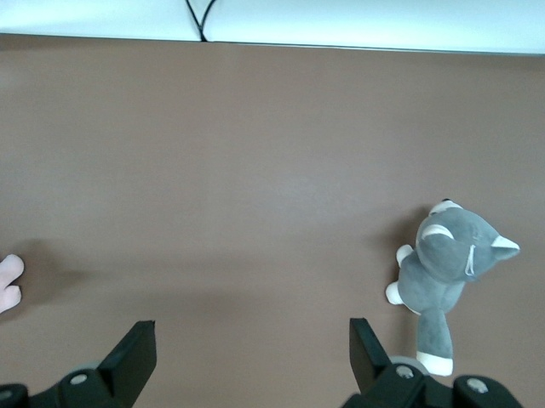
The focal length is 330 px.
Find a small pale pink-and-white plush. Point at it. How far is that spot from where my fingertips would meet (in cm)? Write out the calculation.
Where the fingertips would meet: pixel (252, 325), depth ≈ 16.4 cm
Small pale pink-and-white plush: pixel (12, 267), depth ≈ 57.2 cm
Ahead = object depth - fingertip depth = 57.2 - 16.4 = 40.8 cm
Right of the fingertips ≈ -44.9 cm
Down from the fingertips ≈ 4.9 cm
Straight-line distance = √(ahead² + right² + down²) = √(40.8² + (-44.9)² + 4.9²) = 60.9 cm
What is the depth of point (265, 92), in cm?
62.6
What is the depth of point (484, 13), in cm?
57.4
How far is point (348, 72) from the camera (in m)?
0.632
